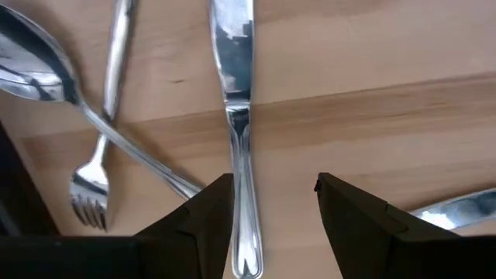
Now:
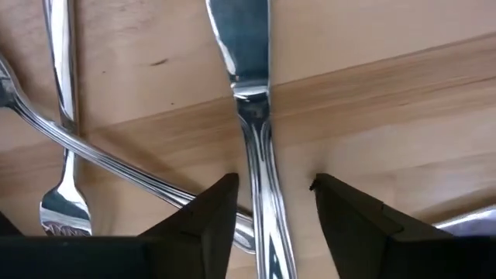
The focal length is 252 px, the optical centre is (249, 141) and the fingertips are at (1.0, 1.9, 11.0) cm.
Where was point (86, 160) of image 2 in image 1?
[115, 146]
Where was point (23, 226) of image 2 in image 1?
[51, 197]
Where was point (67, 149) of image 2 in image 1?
[102, 134]
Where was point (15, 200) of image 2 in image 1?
[49, 173]
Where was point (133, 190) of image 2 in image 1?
[146, 174]
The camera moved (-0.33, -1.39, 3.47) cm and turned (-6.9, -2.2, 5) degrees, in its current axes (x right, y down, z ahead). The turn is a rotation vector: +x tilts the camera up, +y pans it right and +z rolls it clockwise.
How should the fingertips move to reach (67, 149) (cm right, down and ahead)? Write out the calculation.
Match in image 1: (102, 134)
Lens distortion: small
Corrected for the turn = (102, 134) rotated by (6.9, 2.2, -5) degrees = (112, 116)
Disparity in x = 112 − 67 = 45 px
Pixels from centre = 112 − 249 = -137 px
Depth = (focal length × move right − pixels from centre × move ahead) ÷ disparity = (252 × (-0.33) − (-137) × 3.47) ÷ 45 = (-83.16 − (-475.39)) ÷ 45 = 392.23 ÷ 45 = 8.7 cm
Right of the camera = (x − centre x) × depth ÷ focal length = (67 − 249) × 8.7 ÷ 252 = -6.3 cm
Down from the camera = (y − centre y) × depth ÷ focal length = (149 − 141) × 8.7 ÷ 252 = 0.3 cm
From the fingertips = (right, down, depth) − fingertips = (-6.3, 0.3, 8.7) − (1.0, 1.9, 11.0) = (-7.3, -1.6, -2.3) cm
If I closed now, would that point be between the fingertips? no
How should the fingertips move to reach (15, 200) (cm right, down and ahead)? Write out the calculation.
Match in image 1: (49, 173)
Lens distortion: small
Corrected for the turn = (49, 173) rotated by (6.9, 2.2, -5) degrees = (69, 158)
Disparity in x = 69 − 15 = 54 px
Pixels from centre = 69 − 249 = -180 px
Depth = (focal length × move right − pixels from centre × move ahead) ÷ disparity = (252 × (-0.33) − (-180) × 3.47) ÷ 54 = (-83.16 − (-624.6)) ÷ 54 = 541.44 ÷ 54 = 10.0 cm
Right of the camera ≈ -9.5 cm
Down from the camera ≈ 2.4 cm
From the fingertips = (right, down, depth) − fingertips = (-9.5, 2.4, 10.0) − (1.0, 1.9, 11.0) = (-10.5, 0.5, -1.0) cm
If I closed now, would that point be between the fingertips? no
